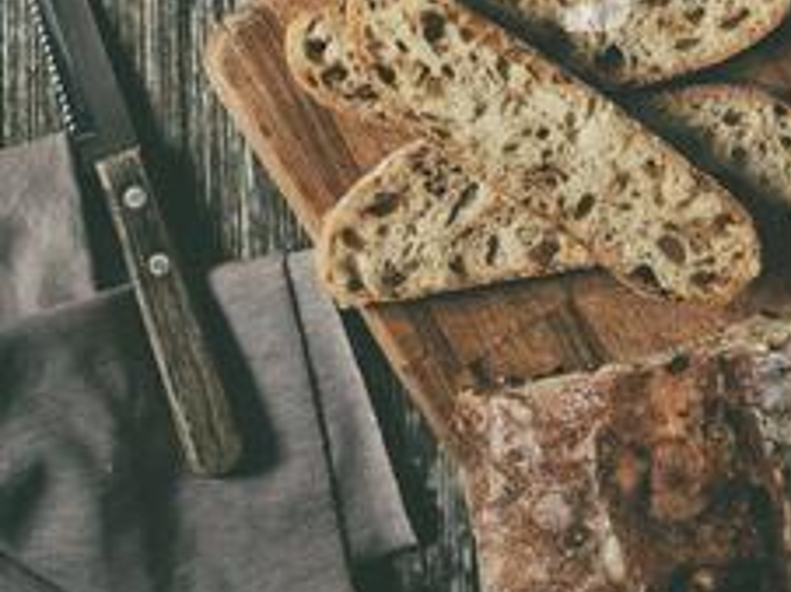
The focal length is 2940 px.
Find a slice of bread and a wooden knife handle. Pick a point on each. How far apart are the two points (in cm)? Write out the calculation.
Slice of bread: at (551, 145), depth ~ 83.8 cm
Wooden knife handle: at (169, 320), depth ~ 86.3 cm
Offset in the image plane ~ 12.3 cm
Depth offset = 86.3 - 83.8 = 2.5 cm
Distance = sqrt(offset in the image plane**2 + depth offset**2) = sqrt(12.3**2 + 2.5**2) = 12.6 cm
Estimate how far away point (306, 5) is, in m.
0.859
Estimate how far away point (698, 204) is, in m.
0.838
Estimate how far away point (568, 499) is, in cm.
81.6
